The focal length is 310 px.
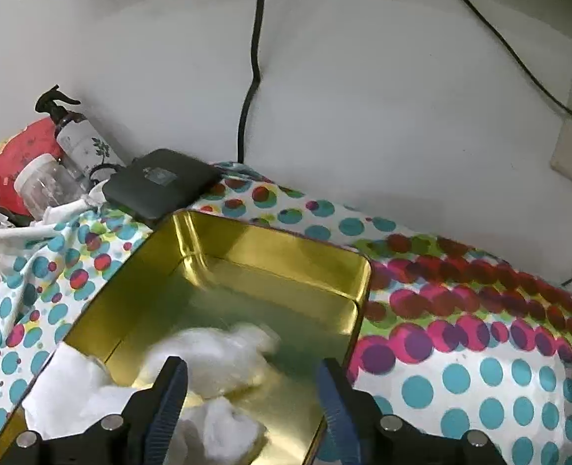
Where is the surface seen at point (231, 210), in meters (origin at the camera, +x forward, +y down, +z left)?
(0.307, -0.023, 0.055)

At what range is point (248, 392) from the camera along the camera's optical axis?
0.17m

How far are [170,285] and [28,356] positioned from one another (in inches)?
5.86

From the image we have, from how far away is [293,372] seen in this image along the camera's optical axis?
17.9 cm

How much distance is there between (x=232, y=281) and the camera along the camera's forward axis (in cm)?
23.2

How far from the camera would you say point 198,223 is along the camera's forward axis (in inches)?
8.94

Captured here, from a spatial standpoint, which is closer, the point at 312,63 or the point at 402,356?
the point at 402,356

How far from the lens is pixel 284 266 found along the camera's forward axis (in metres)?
0.23

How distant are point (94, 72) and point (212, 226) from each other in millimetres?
320

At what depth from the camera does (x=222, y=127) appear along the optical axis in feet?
1.05

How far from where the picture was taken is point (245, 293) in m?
0.22

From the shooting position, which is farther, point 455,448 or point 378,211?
point 378,211

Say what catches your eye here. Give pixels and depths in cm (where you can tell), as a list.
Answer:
- tin (271, 256): 22.4 cm
- plastic bag (217, 366)

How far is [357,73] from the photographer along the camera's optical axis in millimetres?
229

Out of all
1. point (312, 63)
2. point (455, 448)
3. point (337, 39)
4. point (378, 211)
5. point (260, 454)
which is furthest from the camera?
point (378, 211)

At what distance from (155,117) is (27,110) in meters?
0.39

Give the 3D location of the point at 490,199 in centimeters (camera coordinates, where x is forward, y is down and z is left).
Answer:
(23.8, -3.8, -19.0)

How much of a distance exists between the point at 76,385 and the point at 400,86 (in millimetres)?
302
